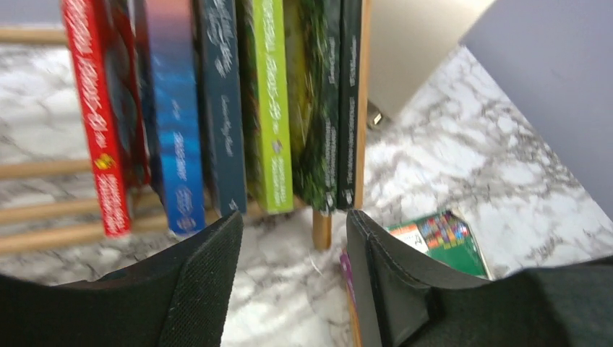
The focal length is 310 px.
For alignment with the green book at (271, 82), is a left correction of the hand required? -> Yes.
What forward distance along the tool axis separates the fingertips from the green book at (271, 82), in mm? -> 119
